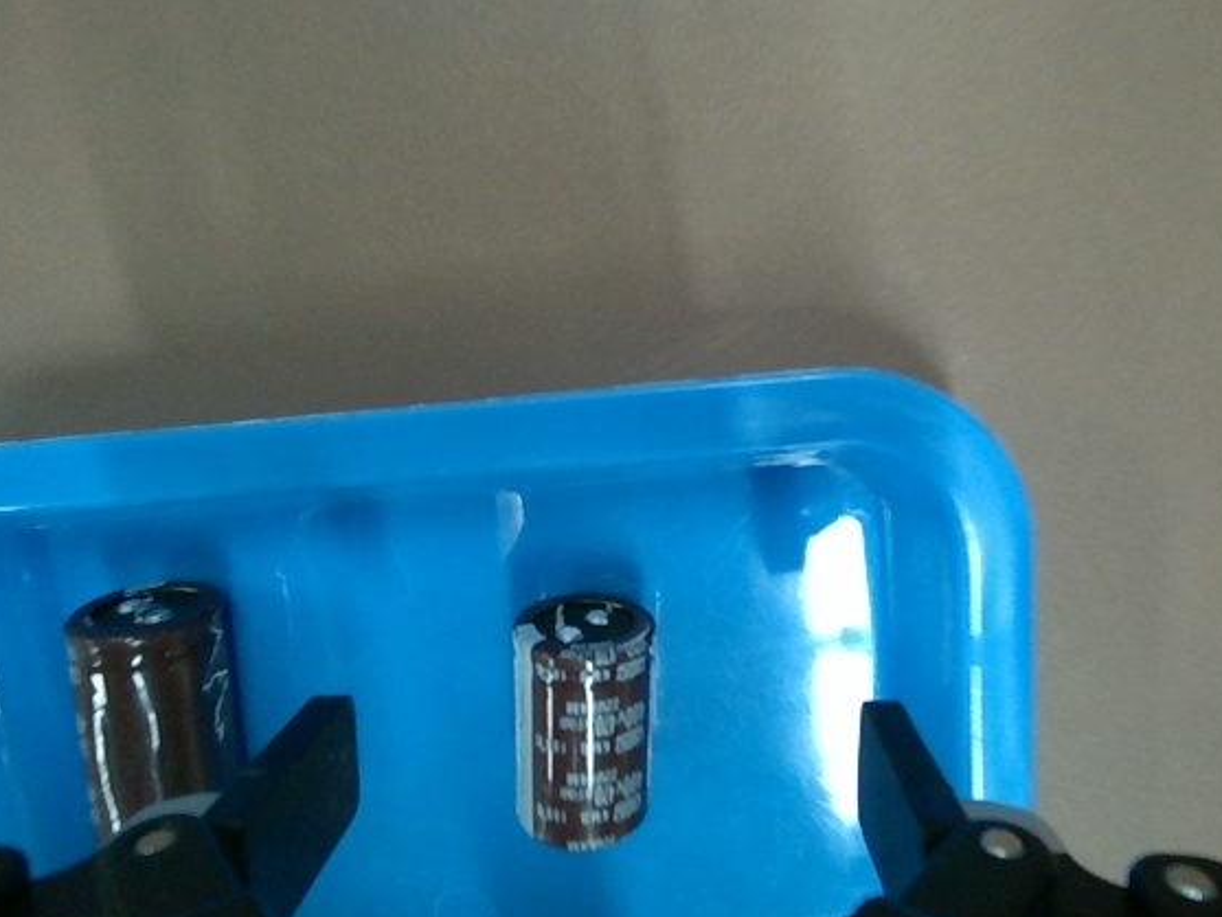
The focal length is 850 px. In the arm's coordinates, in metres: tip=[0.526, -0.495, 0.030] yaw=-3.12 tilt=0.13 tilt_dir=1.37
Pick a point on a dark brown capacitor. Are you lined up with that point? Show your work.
Dark brown capacitor: pixel (582, 646)
Going straight down, the gripper lands at: (610, 722)
Offset right in the image ≈ -0.005 m
Offset up in the image ≈ 0.016 m
Image right, in the arm's axes = (cos(yaw), sin(yaw)) = (cos(-3.12), sin(-3.12)) = (-1.000, -0.022)
Image up, in the arm's axes = (-sin(yaw), cos(yaw)) = (0.022, -1.000)
Move = offset right · image right + offset up · image up = -0.005 · (-1.000, -0.022) + 0.016 · (0.022, -1.000) = (0.005, -0.016) m
Target = tip + move = (0.526, -0.495) + (0.005, -0.016) = (0.531, -0.511) m
Length of the move = √(0.005² + (-0.016)²) = 0.017 m
Lined up (within 0.02 m)? 0.017 < 0.02, so yes
